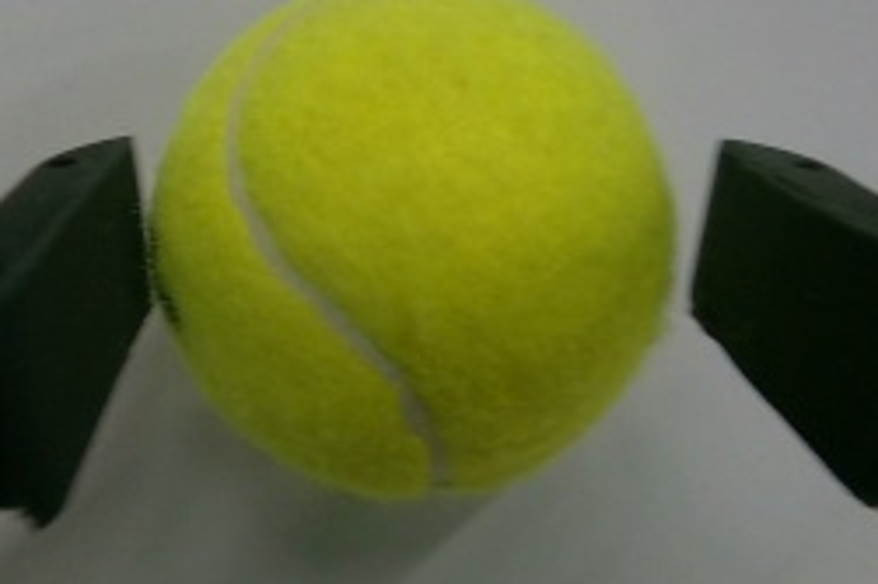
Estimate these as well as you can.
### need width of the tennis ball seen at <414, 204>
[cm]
6.5 centimetres, roughly.

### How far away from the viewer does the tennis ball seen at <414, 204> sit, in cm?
About 8.2 centimetres from the camera.

